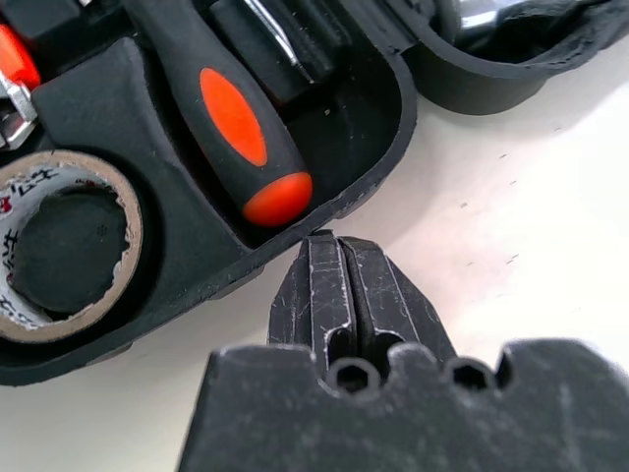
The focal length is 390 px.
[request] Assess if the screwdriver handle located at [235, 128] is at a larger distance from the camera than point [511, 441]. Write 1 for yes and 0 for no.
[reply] 1
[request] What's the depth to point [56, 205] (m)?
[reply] It's 0.124 metres away.
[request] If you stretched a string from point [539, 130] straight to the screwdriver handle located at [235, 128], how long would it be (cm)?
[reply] That's roughly 10.3 centimetres.
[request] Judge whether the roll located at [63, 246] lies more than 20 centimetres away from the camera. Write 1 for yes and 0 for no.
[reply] 0
